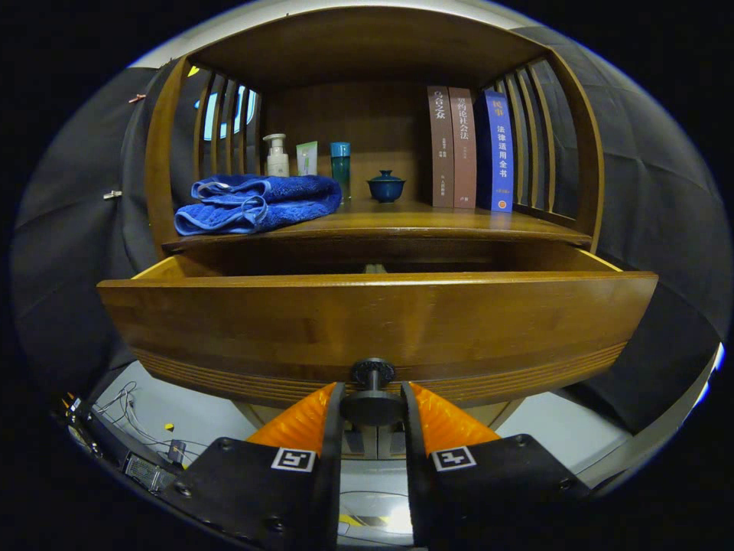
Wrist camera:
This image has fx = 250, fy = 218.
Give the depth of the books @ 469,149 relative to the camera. 33.6 cm
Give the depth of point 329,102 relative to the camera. 44.8 cm
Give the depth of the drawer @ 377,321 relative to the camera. 13.2 cm
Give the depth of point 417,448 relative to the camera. 7.1 cm
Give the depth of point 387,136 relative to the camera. 48.2 cm
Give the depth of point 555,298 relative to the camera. 12.4 cm
